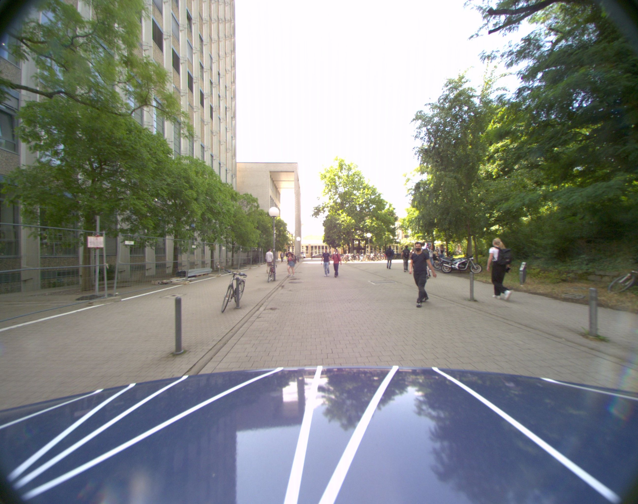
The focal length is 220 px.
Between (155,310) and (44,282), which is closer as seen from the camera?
(155,310)

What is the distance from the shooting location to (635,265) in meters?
6.41

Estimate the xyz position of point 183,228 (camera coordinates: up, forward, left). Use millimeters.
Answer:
(1168, 10167, 6180)

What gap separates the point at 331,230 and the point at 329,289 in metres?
30.6

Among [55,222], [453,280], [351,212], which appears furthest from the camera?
[351,212]

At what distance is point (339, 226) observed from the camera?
40.5 meters

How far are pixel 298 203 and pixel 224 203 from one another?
35.3m

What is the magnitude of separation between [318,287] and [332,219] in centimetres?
3029

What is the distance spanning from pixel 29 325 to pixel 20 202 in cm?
425

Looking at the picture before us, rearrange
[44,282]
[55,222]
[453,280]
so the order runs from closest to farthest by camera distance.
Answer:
[55,222], [453,280], [44,282]

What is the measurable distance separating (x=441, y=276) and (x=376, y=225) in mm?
25073

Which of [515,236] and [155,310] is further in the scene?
[515,236]

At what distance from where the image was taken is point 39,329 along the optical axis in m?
4.61

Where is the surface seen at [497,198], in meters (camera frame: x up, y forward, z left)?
(2.83, 11.26, -8.92)

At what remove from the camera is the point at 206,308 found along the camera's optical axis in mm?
6530

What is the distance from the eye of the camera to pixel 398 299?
25.0 ft

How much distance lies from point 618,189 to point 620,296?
9.08 feet

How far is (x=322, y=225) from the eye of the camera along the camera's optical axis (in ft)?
161

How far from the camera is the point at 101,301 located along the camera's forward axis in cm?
655

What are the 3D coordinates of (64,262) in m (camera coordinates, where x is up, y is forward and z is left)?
(-0.47, 12.75, 14.53)

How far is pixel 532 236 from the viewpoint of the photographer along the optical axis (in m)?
10.2

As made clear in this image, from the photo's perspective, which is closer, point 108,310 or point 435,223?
point 108,310

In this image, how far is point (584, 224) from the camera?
8.66 metres
